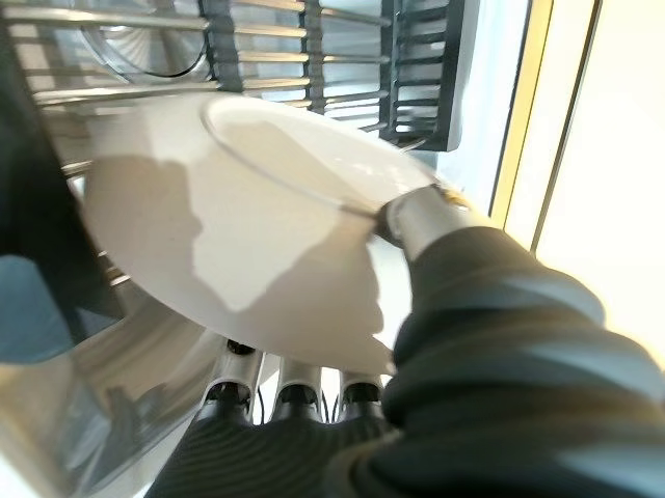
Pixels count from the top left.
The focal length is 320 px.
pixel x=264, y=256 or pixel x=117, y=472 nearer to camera Pixel x=264, y=256.
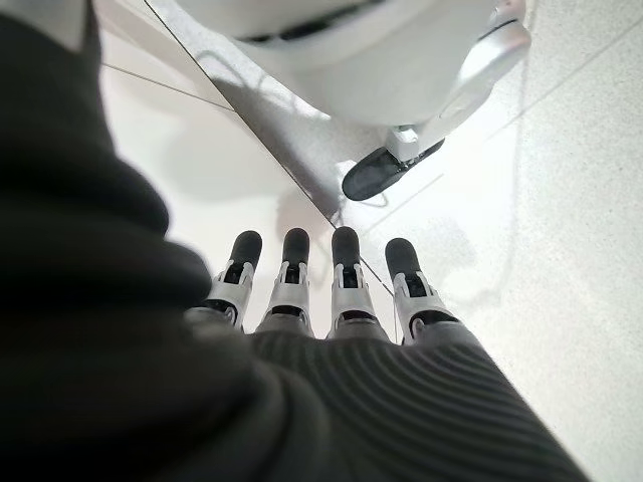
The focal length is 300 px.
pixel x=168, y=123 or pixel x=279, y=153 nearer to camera Pixel x=168, y=123.
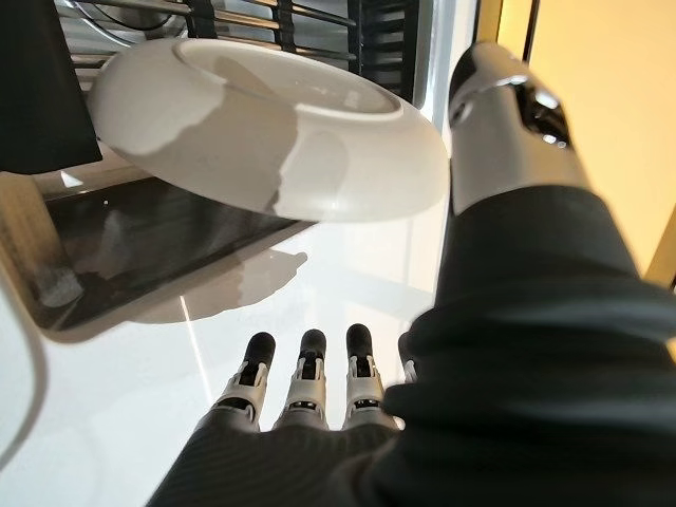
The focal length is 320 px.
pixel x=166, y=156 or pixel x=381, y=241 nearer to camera Pixel x=166, y=156.
